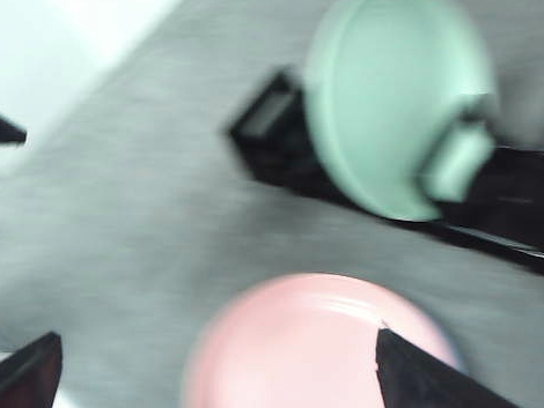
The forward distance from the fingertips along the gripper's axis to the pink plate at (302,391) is 24 centimetres.
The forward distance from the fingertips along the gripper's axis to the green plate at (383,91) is 36 centimetres.
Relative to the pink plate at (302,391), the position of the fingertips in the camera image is higher.
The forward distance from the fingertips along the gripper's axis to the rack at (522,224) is 28 centimetres.
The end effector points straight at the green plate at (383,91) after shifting 14 centimetres right and 1 centimetre up.
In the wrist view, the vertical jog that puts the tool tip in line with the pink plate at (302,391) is 21 centimetres down.
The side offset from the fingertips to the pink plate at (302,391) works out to 7 centimetres right.
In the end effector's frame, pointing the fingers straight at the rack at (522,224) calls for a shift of 24 centimetres right and 8 centimetres down.
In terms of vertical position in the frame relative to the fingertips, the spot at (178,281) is further up.
